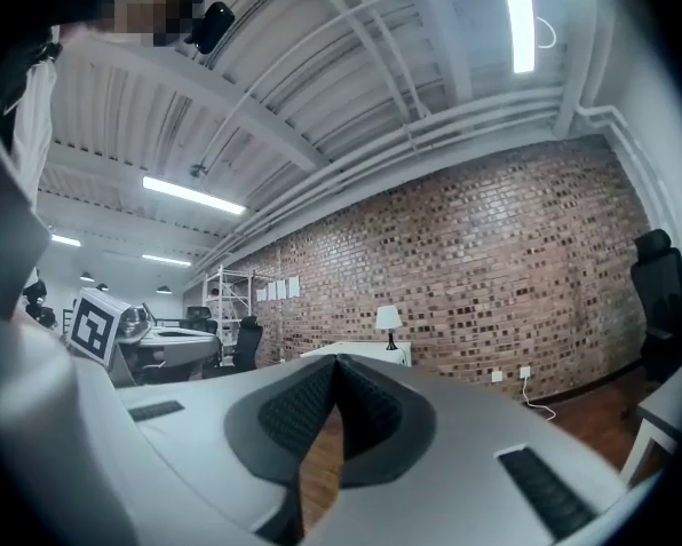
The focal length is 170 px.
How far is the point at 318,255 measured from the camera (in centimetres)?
210.5

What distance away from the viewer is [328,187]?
185.0 centimetres

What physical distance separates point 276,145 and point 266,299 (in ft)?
7.07

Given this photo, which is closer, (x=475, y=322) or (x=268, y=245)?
(x=475, y=322)

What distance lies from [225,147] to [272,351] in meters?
2.75

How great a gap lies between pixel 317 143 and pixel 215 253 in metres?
3.24

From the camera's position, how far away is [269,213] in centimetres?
243.7

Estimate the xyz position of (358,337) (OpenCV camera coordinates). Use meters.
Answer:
(0.182, 0.655, 1.699)

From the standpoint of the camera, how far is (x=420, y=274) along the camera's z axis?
144.5 centimetres

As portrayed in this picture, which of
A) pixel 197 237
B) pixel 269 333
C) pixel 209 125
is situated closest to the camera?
pixel 209 125

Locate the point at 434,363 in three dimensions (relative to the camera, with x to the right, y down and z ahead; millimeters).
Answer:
(793, 775, 1278)

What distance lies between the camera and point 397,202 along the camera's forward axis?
1.61 meters

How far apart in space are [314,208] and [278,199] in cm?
51.2

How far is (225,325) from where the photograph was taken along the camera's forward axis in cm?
290.1

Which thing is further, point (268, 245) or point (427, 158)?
point (268, 245)

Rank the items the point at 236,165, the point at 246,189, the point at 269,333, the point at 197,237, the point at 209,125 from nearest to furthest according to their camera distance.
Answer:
the point at 209,125
the point at 236,165
the point at 246,189
the point at 269,333
the point at 197,237

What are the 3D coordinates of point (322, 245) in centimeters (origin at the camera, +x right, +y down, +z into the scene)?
(-23.3, -33.9, 209.1)

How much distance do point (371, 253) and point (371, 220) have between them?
362 millimetres

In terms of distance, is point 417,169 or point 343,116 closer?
point 343,116

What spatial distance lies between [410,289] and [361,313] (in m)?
0.55

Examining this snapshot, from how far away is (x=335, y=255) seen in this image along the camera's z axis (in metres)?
1.96

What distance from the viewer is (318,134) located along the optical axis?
4.792ft

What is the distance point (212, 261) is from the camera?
3.61 m
